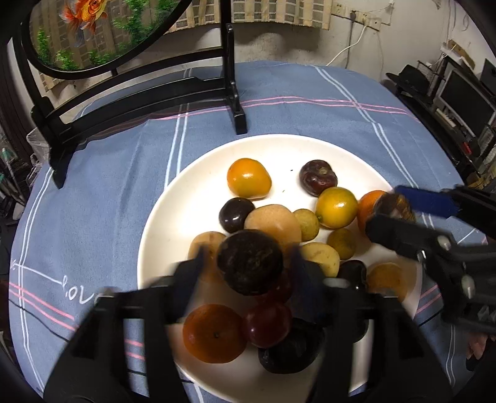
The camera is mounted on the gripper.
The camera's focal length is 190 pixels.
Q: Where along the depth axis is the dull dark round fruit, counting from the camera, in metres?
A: About 0.102 meters from the camera.
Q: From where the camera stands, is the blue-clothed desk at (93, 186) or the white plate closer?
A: Looks like the white plate.
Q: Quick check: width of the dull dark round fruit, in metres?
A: It measures about 0.038 meters.
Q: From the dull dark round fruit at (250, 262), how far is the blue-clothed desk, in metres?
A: I'd say 0.246 meters.
